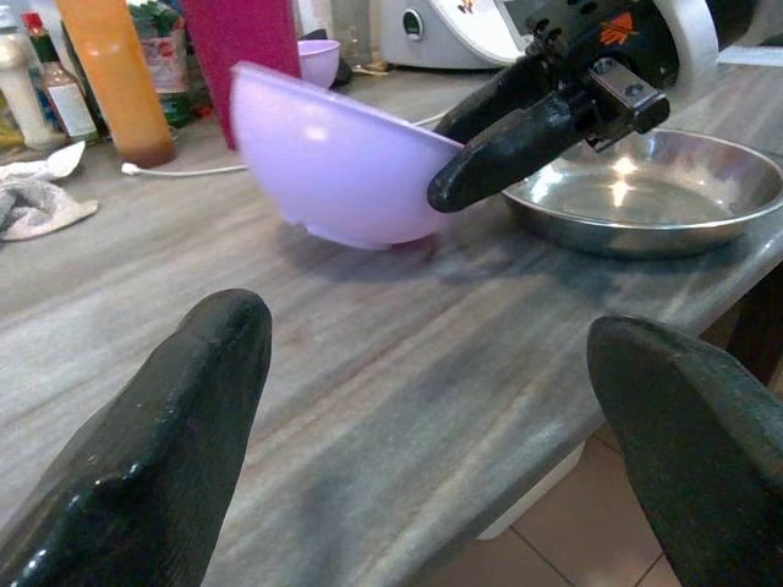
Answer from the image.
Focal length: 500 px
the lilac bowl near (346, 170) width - 9.3 cm
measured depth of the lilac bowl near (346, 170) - 21.2 cm
